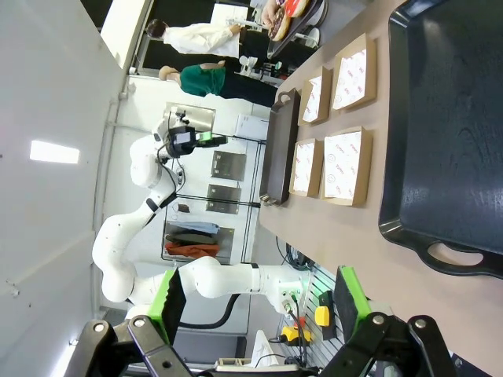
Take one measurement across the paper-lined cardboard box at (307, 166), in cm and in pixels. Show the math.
Physical span ~ 14.6 cm
Edges: (303, 196), (311, 139)
Apparent span = sqrt((311 - 303)**2 + (196 - 139)**2) = 58 px
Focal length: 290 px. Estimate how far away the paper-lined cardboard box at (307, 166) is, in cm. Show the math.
Depth = focal length * physical span / apparent span = 290 * 14.6 / 58 = 73.0 cm
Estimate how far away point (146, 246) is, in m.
3.997
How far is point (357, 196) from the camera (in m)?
0.487
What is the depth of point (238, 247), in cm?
430.9
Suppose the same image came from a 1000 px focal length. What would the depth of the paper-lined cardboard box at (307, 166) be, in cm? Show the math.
Depth = focal length * physical span / apparent span = 1000 * 14.6 / 58 = 251.7 cm
